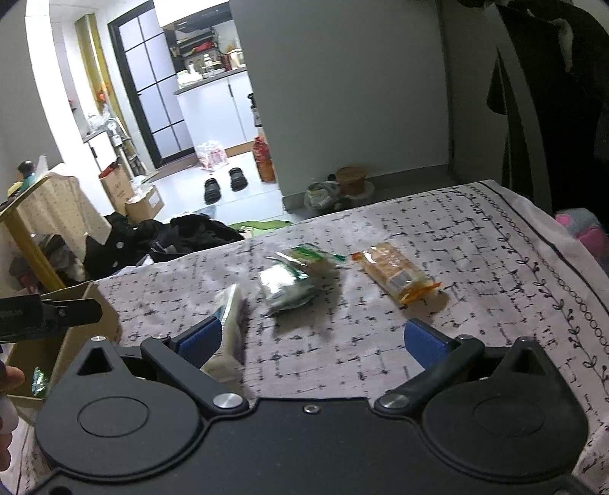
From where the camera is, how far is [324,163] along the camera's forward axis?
4.372 feet

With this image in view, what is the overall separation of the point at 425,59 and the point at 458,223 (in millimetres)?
1139

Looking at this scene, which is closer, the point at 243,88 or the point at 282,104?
the point at 282,104

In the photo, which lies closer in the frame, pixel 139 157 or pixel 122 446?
pixel 122 446

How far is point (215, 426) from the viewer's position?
0.048 metres

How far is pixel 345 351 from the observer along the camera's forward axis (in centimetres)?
26.8

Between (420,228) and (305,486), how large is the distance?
1.248ft

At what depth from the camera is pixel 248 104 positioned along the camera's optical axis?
2163 mm

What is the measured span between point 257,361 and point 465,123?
133.7 centimetres

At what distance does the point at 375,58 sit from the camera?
3.397 feet

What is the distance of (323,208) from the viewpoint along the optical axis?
1264 mm

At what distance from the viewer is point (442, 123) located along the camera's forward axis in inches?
48.73

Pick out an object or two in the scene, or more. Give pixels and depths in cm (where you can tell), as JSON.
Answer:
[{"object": "silver-green pack", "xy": [286, 291], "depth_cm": 31.9}, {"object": "white pack", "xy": [228, 324]}]

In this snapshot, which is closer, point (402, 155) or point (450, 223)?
point (450, 223)

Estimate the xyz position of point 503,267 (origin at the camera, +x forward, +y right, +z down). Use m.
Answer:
(0.284, 0.228, 0.019)

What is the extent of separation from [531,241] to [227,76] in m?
2.441

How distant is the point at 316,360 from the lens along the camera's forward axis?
0.269 metres

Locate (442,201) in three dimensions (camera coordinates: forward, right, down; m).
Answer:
(0.403, 0.200, -0.077)
